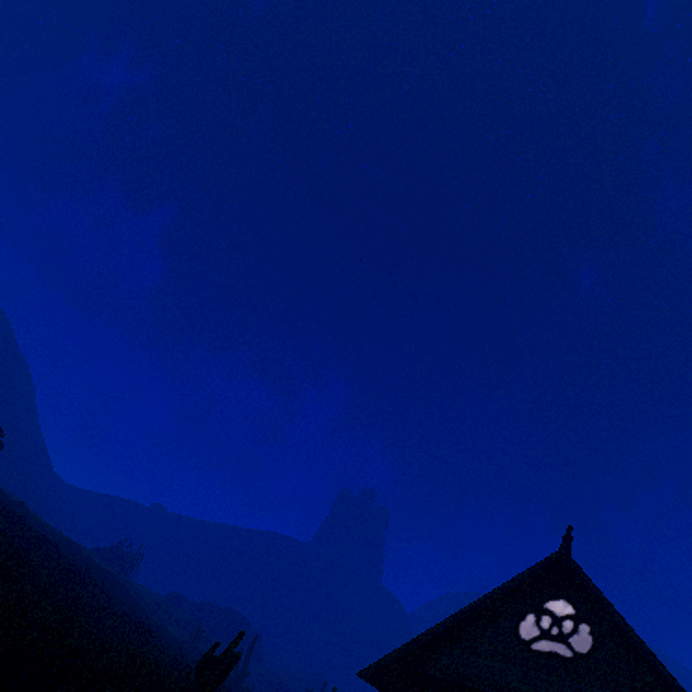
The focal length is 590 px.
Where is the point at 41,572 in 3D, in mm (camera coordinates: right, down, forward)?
(-14777, 10964, 26458)

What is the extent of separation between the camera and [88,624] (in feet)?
80.4

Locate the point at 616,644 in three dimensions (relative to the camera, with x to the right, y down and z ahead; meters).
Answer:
(7.64, 8.52, 16.16)

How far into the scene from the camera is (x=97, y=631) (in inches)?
891

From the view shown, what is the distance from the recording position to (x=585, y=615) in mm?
17102

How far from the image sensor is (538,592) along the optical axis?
18211mm

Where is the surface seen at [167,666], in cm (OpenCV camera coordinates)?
(-824, 1479, 2485)

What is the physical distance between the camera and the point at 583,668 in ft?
52.8

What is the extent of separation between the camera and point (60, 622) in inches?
723

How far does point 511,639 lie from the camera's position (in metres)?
17.6

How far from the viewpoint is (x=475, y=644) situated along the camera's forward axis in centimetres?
1791

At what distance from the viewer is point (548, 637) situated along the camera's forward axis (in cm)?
1701
